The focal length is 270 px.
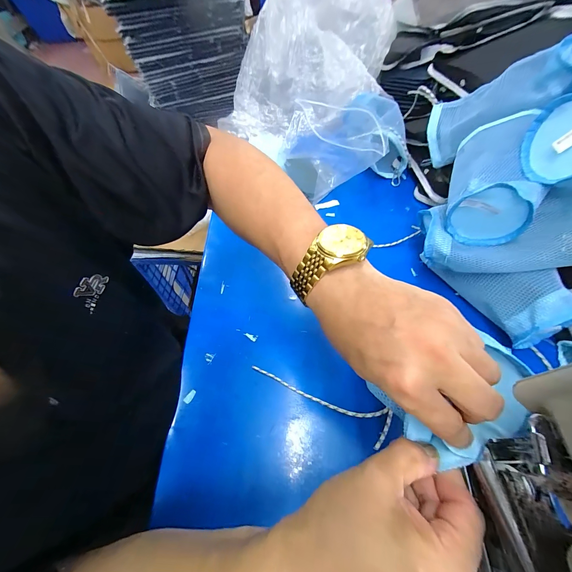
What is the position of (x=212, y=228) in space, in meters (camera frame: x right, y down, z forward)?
(-0.150, -0.118, 0.556)

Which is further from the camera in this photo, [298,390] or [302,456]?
[298,390]

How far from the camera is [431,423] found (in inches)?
6.20

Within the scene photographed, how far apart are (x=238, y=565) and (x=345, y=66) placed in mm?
894

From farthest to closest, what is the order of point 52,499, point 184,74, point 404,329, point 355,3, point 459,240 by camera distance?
point 184,74 → point 355,3 → point 459,240 → point 52,499 → point 404,329

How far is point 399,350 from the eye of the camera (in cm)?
15.5

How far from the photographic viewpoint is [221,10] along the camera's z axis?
0.658 meters

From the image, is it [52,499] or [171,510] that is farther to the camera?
[171,510]

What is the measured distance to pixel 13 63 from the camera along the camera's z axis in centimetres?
17.1

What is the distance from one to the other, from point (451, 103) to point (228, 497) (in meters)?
0.735

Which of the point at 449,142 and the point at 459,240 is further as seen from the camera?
the point at 449,142

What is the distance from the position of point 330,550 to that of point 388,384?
3.82 inches

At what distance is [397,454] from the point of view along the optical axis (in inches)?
7.17

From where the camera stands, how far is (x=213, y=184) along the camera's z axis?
0.884ft

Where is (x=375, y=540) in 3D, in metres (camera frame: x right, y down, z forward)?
(0.049, 0.139, 0.149)

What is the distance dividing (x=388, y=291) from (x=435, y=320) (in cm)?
3.6

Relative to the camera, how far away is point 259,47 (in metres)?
0.700

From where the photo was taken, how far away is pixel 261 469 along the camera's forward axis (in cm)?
33.2

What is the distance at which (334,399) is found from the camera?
37.0 centimetres

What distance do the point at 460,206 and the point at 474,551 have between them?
0.354m

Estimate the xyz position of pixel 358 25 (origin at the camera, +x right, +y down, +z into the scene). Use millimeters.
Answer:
(182, -650, 678)

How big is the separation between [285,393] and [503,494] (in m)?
0.255

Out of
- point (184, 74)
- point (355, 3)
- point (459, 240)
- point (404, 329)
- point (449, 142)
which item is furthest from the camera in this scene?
point (184, 74)
